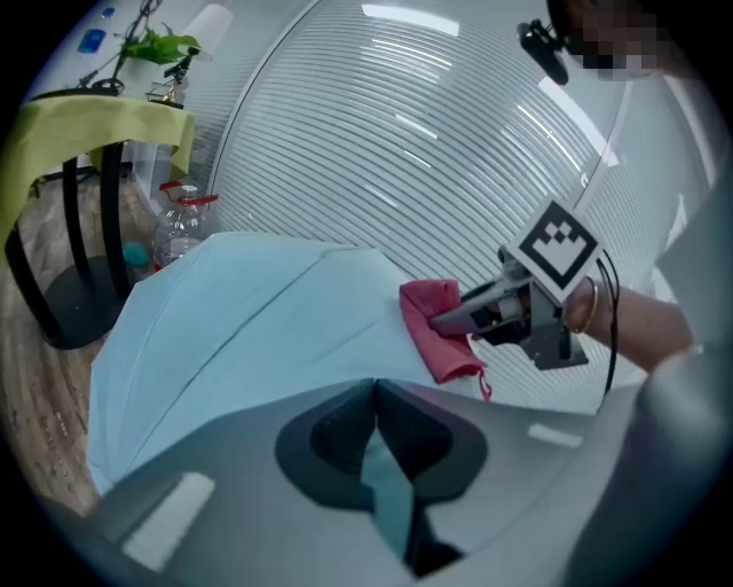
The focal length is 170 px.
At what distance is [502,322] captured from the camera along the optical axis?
14.7 centimetres

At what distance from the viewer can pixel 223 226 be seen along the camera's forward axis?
585 mm

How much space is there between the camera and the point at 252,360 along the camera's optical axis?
0.13m

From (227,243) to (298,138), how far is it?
1.387 ft

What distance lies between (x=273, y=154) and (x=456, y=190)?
567 mm

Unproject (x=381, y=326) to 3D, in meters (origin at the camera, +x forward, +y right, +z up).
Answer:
(0.191, 0.014, -0.037)

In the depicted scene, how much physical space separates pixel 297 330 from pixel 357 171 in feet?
1.43

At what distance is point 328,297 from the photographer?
183mm

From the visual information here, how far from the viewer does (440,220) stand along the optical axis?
0.40 m

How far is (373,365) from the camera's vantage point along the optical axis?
6.22 inches

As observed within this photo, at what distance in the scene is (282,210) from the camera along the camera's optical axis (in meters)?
0.49

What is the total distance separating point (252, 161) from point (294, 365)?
2.322ft

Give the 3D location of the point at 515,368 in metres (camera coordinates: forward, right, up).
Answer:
(0.479, 0.524, -0.269)

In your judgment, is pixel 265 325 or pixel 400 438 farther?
pixel 265 325

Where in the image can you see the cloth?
(444, 357)

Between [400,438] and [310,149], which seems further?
[310,149]

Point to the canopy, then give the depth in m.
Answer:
[252,334], 0.140 m

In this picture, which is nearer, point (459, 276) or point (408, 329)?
point (408, 329)

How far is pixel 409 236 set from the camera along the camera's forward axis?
431 millimetres
